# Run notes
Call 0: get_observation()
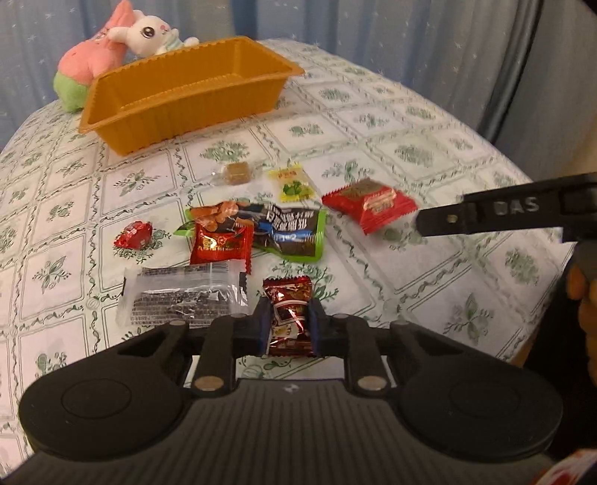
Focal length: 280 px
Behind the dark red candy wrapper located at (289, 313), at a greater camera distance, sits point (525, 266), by 5.8 cm.
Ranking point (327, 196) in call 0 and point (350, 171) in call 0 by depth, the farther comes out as point (350, 171) in call 0.
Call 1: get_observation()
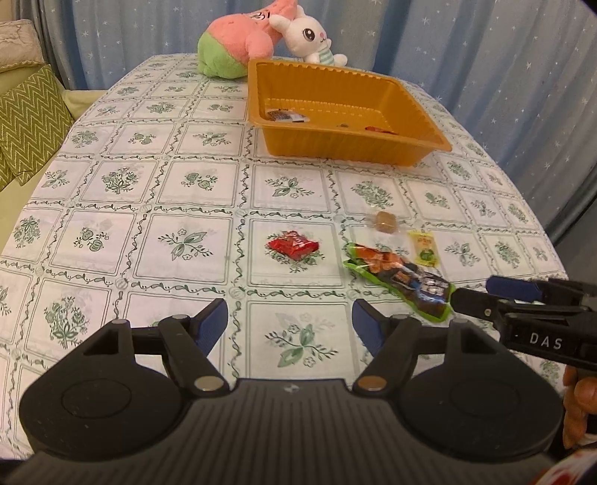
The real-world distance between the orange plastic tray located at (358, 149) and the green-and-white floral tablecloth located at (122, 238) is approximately 28.8 cm.
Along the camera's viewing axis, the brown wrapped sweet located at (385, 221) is 28.3 cm out.
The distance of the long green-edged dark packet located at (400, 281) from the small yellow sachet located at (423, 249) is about 6.2 cm.
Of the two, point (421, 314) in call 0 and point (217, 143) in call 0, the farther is point (217, 143) in call 0.
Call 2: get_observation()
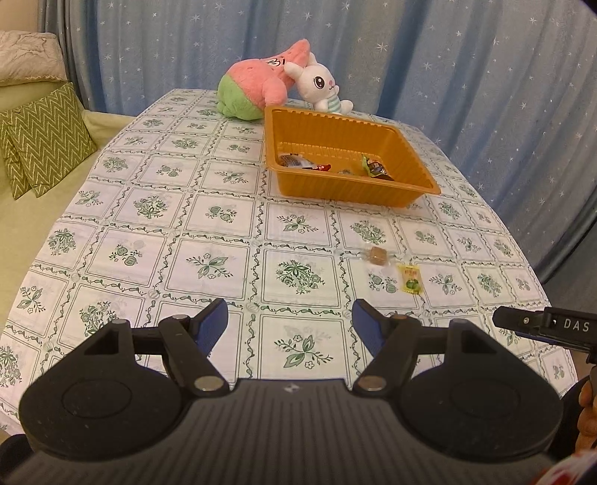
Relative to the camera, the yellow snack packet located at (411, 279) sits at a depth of 32.0 cm.
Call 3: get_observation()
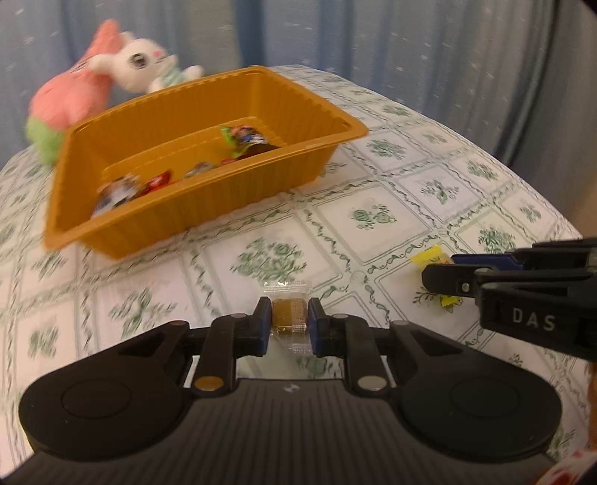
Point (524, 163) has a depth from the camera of 86.6 cm.
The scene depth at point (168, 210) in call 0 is 23.0 cm.
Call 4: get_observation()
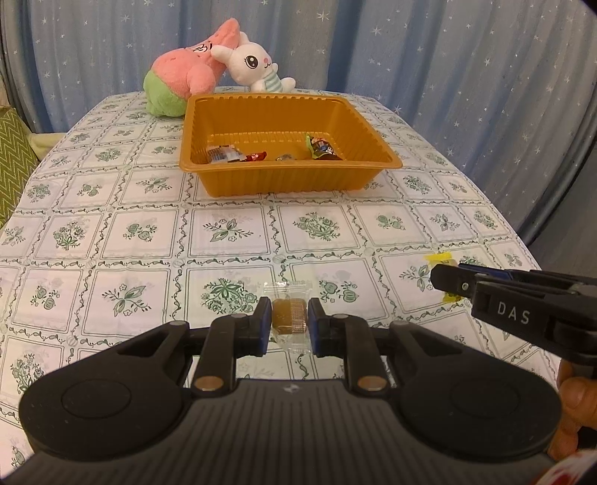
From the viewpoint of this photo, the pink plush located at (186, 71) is 41.1 cm away.
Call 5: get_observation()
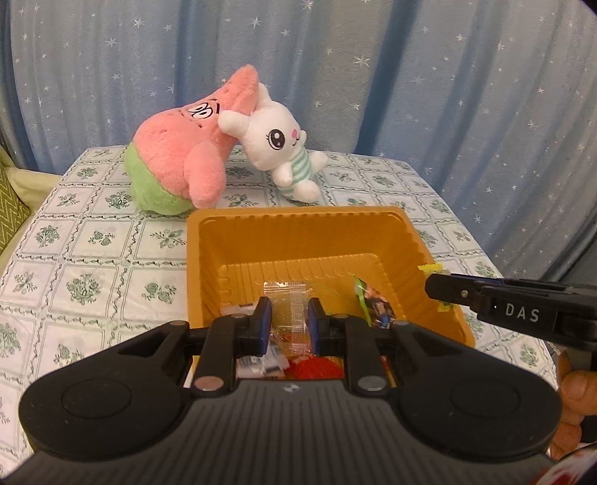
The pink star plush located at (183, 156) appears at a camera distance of 31.1 cm.
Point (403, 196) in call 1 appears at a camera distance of 33.0 cm.
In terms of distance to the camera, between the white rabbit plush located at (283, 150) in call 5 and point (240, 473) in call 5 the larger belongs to the white rabbit plush located at (283, 150) in call 5.
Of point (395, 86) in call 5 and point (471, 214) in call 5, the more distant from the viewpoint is point (471, 214) in call 5.
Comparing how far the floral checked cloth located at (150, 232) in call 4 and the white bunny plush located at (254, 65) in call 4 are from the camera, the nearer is the floral checked cloth.
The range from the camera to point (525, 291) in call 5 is 10.6 cm.
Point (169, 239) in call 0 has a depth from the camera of 21.1 cm.
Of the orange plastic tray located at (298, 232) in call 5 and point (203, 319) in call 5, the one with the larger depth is the orange plastic tray located at (298, 232) in call 5.
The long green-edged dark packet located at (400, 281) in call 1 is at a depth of 22.8 cm.
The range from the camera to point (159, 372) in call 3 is 6.0 cm.
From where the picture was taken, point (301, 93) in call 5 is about 60.8 cm away.
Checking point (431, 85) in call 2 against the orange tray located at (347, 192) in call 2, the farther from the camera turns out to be point (431, 85) in call 2.
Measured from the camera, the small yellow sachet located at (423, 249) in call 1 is 26.6 cm away.
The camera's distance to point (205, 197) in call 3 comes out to 19.7 cm.
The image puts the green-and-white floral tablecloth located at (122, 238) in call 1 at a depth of 23.1 cm.
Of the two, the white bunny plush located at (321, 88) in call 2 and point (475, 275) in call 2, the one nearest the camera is point (475, 275) in call 2.
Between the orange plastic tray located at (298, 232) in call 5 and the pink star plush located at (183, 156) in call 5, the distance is 16.7 cm.
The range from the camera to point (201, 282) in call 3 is 19.0 cm.
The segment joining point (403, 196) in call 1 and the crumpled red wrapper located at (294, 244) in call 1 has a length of 17.8 cm.
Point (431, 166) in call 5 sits 74.7 cm from the camera.
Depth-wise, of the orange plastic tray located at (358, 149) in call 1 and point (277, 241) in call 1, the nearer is point (277, 241) in call 1.
